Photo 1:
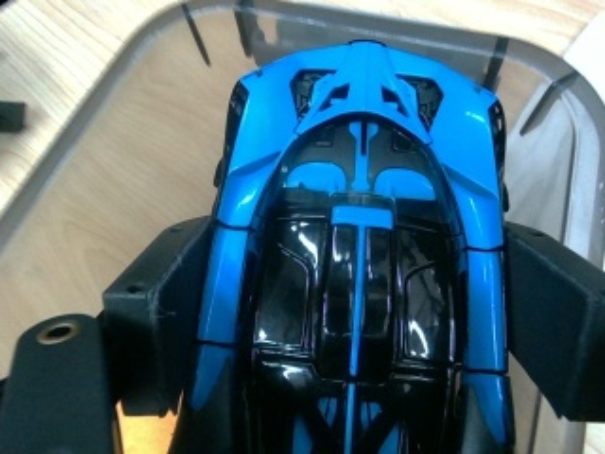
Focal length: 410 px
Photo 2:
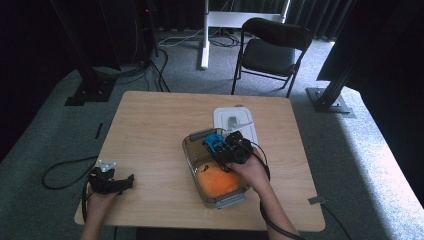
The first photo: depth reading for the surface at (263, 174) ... 8.8 cm
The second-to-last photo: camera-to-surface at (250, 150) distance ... 8.9 cm
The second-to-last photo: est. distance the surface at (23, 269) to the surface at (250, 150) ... 25.5 cm
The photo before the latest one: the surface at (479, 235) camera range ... 8.2 cm
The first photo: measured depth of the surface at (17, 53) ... 36.4 cm
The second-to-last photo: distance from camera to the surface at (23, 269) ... 27.2 cm
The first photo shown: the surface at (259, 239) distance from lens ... 8.6 cm
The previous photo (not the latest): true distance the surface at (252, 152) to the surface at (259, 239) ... 1.9 cm
